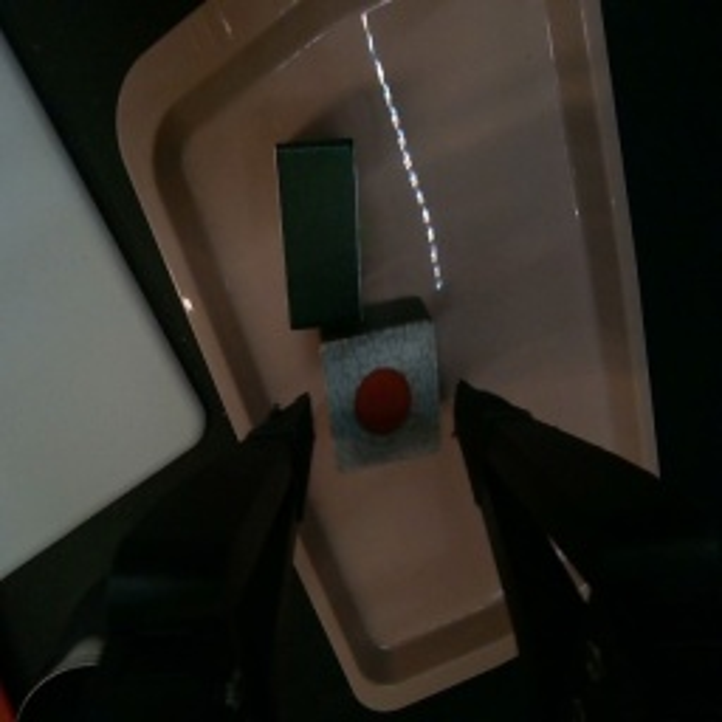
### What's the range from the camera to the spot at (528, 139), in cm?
About 14.8 centimeters from the camera.

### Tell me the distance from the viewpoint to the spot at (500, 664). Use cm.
21.2 centimeters or so.

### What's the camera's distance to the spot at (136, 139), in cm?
Approximately 12.5 centimeters.

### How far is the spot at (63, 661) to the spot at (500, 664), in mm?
roughly 184 millimeters

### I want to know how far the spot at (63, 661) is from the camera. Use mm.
Maybe 153 millimeters.

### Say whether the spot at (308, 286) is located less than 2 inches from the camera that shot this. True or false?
false

